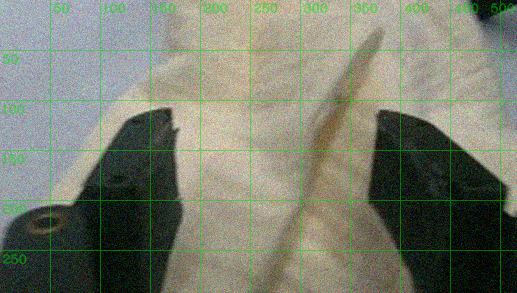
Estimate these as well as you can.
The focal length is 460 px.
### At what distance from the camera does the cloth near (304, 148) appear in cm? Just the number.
13.6

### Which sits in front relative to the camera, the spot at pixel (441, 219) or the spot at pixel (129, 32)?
spot at pixel (441, 219)

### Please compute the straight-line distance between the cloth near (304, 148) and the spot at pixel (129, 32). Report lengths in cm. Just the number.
10.2

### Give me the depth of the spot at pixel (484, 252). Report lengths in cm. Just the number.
7.8

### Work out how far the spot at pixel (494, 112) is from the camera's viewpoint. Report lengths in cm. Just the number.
17.3

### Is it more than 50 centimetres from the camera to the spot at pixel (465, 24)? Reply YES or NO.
NO

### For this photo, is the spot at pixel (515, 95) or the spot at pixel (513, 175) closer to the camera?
spot at pixel (513, 175)

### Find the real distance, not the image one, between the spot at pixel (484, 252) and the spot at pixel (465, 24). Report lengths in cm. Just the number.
13.6

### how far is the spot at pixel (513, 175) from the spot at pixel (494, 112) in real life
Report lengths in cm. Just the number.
3.9

